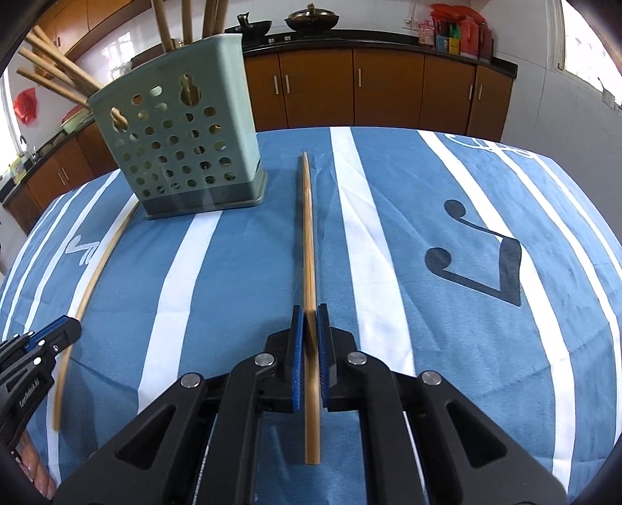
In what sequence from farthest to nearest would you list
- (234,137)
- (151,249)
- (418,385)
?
1. (151,249)
2. (234,137)
3. (418,385)

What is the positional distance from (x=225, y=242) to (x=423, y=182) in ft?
0.62

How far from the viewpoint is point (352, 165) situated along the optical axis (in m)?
0.23

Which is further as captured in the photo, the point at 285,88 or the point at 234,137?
the point at 285,88

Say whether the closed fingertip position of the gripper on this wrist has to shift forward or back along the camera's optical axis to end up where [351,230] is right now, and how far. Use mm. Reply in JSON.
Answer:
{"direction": "forward", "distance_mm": 42}

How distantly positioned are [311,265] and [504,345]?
0.441 feet

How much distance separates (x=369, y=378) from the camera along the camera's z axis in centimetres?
6.6

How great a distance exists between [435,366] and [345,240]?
10.1 centimetres

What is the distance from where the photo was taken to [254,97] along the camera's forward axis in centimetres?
105.0

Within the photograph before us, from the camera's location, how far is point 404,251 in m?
0.15

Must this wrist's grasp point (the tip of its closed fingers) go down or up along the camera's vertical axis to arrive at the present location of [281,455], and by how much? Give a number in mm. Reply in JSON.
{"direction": "down", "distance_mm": 59}

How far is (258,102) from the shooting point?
1077mm

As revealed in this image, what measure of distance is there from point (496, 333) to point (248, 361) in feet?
0.46

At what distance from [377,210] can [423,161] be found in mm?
116

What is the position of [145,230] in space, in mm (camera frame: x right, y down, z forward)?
(-162, -21, 194)

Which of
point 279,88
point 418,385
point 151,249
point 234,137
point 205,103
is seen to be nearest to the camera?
point 418,385

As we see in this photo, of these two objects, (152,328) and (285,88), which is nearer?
(152,328)

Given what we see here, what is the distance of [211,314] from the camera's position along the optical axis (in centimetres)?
13.4

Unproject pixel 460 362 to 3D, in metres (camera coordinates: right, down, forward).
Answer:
(0.081, 0.060, 0.102)

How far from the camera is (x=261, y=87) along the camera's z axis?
3.324 ft

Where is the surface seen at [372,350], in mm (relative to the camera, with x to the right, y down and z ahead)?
(32, 51, 114)

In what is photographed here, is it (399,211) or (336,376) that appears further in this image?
(399,211)

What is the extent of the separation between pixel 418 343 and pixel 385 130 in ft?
0.94

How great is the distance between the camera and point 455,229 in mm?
165

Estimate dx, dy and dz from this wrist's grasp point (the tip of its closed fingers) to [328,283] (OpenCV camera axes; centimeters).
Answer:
(1.0, -1.8, 1.4)

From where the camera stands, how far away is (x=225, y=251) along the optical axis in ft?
0.55

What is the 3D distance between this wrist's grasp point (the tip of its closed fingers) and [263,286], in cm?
3.8
